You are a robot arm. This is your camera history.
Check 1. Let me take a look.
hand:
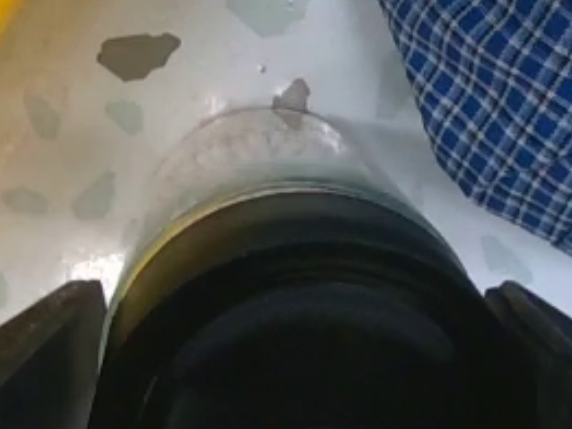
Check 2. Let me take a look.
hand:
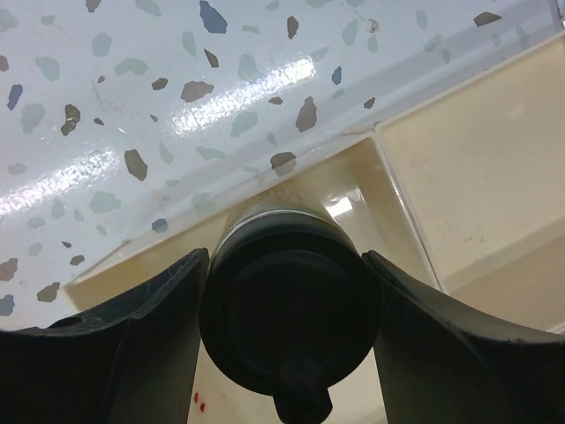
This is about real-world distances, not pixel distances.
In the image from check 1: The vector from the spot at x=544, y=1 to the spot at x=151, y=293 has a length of 3.2in.
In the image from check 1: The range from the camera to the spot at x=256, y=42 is 8.2in.
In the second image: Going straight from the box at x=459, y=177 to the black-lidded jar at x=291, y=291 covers 7.4in.
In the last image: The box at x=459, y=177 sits 9.5in from the camera.
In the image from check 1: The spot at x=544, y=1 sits 5.6in from the camera.
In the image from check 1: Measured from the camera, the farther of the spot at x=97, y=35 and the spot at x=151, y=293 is the spot at x=97, y=35.
